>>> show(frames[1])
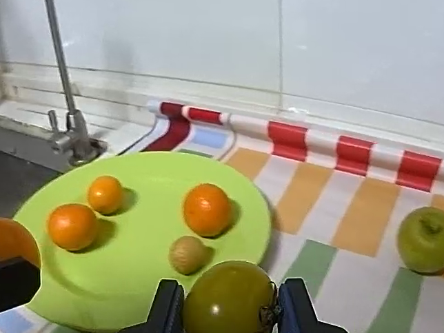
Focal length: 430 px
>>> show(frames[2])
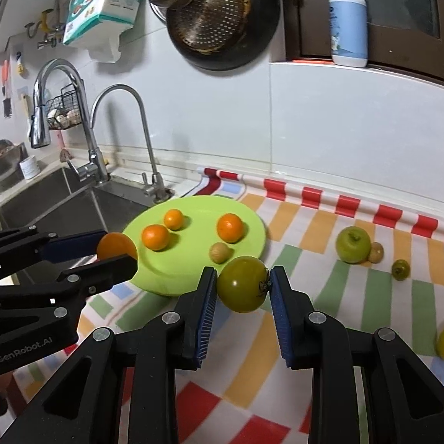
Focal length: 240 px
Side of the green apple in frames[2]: right.
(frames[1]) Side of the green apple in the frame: right.
